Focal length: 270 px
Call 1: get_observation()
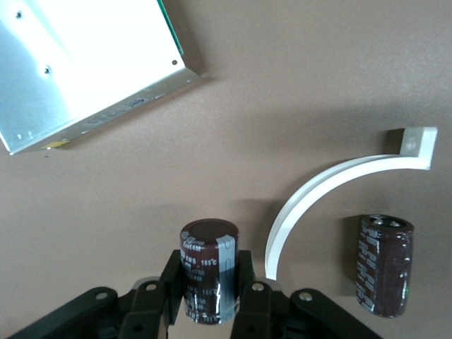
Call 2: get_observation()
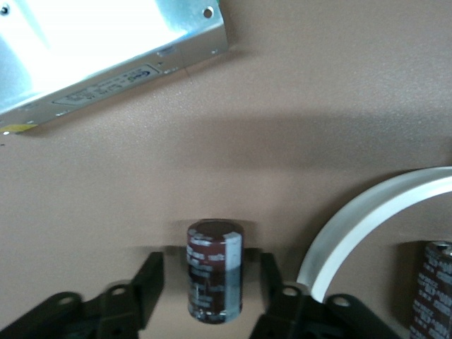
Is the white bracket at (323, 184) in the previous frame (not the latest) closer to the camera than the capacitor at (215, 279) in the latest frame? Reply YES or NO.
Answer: NO
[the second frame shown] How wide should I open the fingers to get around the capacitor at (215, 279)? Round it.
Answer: 1in
